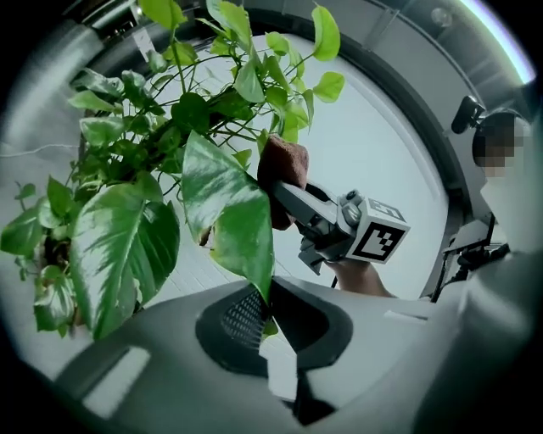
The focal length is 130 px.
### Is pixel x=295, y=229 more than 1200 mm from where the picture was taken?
No

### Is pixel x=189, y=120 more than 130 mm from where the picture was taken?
Yes

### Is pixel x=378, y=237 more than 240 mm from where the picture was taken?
No

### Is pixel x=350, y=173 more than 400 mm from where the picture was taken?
Yes

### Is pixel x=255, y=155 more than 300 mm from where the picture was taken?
Yes

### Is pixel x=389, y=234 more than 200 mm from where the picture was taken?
No

